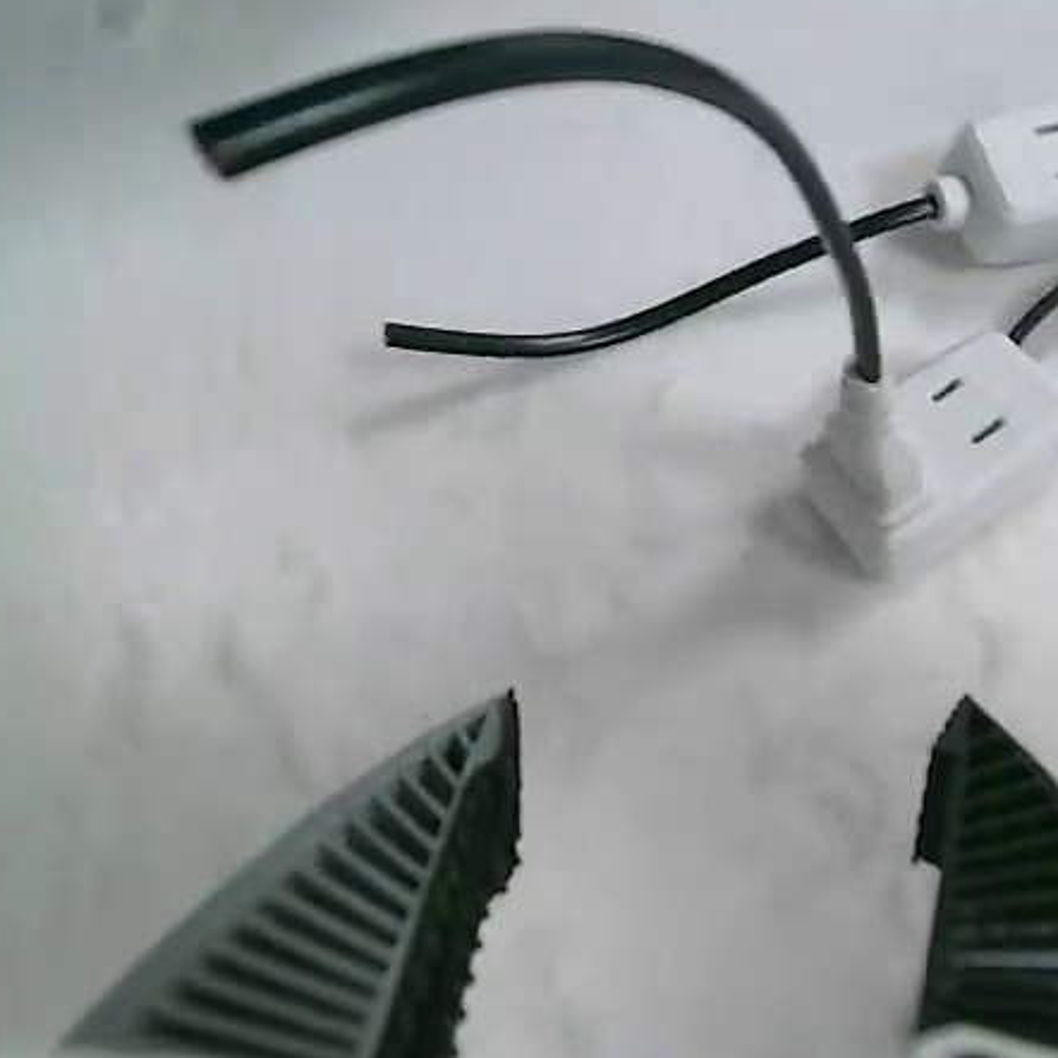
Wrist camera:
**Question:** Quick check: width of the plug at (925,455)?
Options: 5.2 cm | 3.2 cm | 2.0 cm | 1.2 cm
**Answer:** 3.2 cm

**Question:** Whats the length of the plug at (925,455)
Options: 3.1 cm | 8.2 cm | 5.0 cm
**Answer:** 5.0 cm

